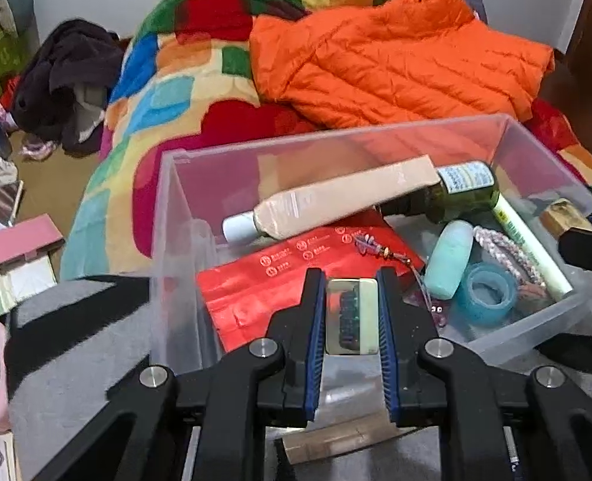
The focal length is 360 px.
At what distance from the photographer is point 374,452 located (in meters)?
0.16

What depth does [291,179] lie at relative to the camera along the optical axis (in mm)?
238

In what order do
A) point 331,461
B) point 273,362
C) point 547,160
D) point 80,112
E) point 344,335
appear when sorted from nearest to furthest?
point 273,362 < point 344,335 < point 331,461 < point 547,160 < point 80,112

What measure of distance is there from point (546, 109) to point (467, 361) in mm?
715

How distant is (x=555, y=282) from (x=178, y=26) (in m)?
0.72

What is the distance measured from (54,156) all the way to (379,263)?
33.51 inches

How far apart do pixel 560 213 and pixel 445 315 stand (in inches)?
3.70

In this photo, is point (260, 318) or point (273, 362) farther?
point (260, 318)

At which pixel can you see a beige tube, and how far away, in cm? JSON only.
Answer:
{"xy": [329, 196], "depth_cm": 22.7}

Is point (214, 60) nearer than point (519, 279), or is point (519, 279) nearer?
point (519, 279)

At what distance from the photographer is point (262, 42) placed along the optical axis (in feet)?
1.78

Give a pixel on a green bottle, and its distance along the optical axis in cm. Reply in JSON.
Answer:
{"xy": [446, 191], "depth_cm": 23.2}

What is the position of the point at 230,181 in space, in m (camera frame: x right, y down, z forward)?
(-0.043, -0.037, 0.230)

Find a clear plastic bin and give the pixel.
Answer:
(176,220)

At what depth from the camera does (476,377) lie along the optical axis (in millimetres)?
64

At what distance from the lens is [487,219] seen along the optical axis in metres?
0.26

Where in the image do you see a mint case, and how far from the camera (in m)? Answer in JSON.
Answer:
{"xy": [446, 261], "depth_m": 0.217}

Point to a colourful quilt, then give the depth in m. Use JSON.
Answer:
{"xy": [176, 55], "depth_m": 0.577}

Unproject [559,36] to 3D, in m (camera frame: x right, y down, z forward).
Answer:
(1.704, -1.309, 1.622)

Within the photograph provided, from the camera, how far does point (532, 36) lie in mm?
1627

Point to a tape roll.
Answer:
[488, 297]

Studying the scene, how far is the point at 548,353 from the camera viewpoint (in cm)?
18.4

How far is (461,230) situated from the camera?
0.771 ft
